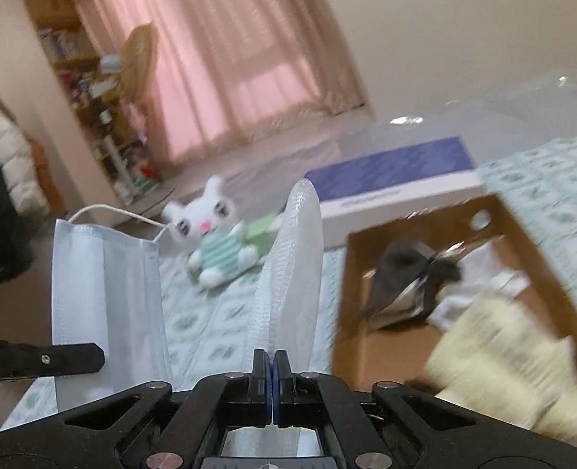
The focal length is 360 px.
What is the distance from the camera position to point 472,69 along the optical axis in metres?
1.133

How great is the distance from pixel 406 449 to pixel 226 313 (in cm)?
48.6

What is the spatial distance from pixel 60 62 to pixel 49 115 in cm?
47.9

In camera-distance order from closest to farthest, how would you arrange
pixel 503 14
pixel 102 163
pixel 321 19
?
1. pixel 503 14
2. pixel 321 19
3. pixel 102 163

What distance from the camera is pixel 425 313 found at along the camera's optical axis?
34.8cm

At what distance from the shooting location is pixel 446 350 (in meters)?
0.246

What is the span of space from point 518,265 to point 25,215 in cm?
127.6

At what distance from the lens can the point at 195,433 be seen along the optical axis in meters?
0.066

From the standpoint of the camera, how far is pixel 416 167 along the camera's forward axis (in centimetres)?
58.8

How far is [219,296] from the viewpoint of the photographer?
1.927 feet

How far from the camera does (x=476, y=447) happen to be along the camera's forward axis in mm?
57

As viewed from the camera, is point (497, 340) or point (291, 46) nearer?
point (497, 340)

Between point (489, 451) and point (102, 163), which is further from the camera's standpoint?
point (102, 163)

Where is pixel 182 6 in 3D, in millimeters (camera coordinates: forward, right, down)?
(1806, -617, -1423)

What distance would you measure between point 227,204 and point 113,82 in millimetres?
1439

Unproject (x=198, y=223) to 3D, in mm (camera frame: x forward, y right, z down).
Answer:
(595, -153, -20)

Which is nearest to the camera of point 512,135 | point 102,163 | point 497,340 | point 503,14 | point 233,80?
point 497,340

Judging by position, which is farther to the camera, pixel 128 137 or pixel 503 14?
pixel 128 137

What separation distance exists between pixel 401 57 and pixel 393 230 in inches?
39.99

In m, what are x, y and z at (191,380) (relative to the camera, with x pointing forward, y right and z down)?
(0.416, -0.123, 0.185)

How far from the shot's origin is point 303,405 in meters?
0.094

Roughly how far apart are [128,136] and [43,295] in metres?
1.147

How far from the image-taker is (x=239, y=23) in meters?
1.834
